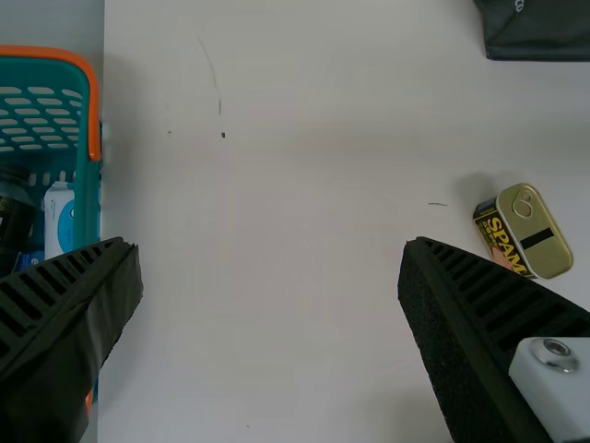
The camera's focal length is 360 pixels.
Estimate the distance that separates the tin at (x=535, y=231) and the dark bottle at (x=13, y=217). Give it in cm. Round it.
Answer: 59cm
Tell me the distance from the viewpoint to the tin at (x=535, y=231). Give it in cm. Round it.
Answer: 37cm
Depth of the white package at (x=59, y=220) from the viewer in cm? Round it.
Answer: 44cm
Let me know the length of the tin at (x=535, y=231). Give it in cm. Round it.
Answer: 10cm
